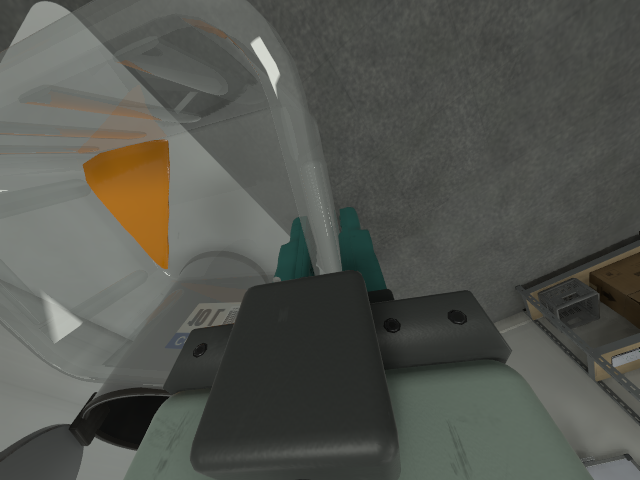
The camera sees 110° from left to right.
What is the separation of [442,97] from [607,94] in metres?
0.853

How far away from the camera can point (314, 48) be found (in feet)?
3.182

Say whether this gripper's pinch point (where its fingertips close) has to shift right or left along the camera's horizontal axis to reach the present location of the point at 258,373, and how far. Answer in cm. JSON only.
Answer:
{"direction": "left", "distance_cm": 1.6}

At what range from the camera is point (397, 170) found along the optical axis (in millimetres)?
1276

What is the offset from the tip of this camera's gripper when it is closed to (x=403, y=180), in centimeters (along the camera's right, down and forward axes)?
(48.1, -33.9, 115.2)

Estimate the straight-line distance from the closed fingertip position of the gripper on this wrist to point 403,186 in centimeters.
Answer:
130.6

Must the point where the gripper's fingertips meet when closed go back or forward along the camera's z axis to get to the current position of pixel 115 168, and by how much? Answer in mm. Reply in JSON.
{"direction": "forward", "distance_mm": 110}

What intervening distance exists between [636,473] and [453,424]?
95.65 inches

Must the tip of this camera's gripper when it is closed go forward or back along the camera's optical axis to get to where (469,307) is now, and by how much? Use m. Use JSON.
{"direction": "back", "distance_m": 0.094}

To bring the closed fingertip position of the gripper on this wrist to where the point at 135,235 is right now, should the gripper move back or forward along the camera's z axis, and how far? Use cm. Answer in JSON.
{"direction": "forward", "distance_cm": 16.1}

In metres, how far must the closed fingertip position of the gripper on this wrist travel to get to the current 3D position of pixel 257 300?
0.108

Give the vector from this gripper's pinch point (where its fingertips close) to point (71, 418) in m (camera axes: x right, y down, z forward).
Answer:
(-0.652, 0.473, 0.428)

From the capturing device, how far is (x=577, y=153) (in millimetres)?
1287

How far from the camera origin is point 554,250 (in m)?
1.668

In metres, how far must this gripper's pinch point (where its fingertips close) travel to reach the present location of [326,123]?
1.128

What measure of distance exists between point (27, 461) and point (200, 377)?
1.477 ft

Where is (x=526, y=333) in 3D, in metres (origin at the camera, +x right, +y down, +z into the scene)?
(1.766, 0.800, 1.924)

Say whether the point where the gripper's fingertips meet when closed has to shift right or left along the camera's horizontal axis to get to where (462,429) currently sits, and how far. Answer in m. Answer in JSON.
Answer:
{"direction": "right", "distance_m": 0.023}

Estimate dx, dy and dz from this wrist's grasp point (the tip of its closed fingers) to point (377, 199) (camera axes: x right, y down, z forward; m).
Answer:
(0.344, -0.238, 1.206)

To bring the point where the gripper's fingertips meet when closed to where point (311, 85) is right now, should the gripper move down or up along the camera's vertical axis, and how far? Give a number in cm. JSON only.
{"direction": "up", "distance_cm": 70.6}
